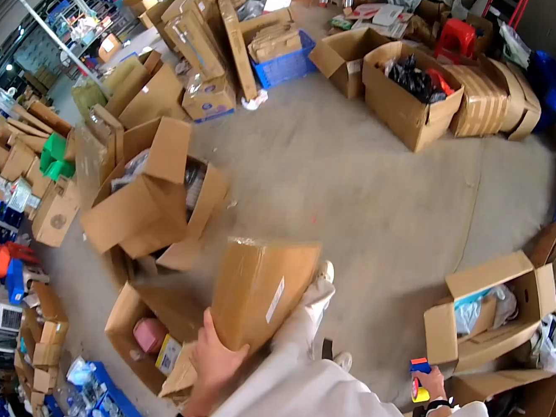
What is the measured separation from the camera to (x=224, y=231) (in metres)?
1.591

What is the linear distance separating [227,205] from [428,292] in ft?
4.410

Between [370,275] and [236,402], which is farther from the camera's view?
[370,275]

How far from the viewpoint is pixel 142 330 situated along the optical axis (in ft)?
3.608

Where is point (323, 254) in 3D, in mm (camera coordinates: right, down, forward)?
(248, 251, 1361)

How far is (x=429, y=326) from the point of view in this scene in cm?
90.1

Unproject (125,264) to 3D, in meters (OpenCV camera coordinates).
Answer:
(-1.039, 0.371, 1.493)

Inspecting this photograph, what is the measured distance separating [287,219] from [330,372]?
107.2 cm

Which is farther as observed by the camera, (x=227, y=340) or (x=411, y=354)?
(x=411, y=354)

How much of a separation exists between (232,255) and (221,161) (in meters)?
1.495

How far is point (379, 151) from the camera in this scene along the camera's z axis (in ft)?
4.965

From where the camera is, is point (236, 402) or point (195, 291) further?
point (195, 291)

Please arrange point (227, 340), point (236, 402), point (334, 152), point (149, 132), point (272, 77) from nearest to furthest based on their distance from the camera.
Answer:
point (236, 402) < point (227, 340) < point (149, 132) < point (334, 152) < point (272, 77)

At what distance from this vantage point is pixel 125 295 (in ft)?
3.402

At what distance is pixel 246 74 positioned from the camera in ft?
5.459

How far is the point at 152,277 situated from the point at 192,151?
3.606ft

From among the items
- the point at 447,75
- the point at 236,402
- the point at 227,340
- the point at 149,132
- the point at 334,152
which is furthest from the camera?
the point at 334,152

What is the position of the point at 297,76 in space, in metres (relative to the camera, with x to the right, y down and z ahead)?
(0.143, -1.064, 1.870)

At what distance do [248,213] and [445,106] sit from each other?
1334mm

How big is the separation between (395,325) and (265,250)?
3.462 ft

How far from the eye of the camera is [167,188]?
106.4cm

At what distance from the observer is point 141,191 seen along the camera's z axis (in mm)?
988

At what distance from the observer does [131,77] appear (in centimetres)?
174.9
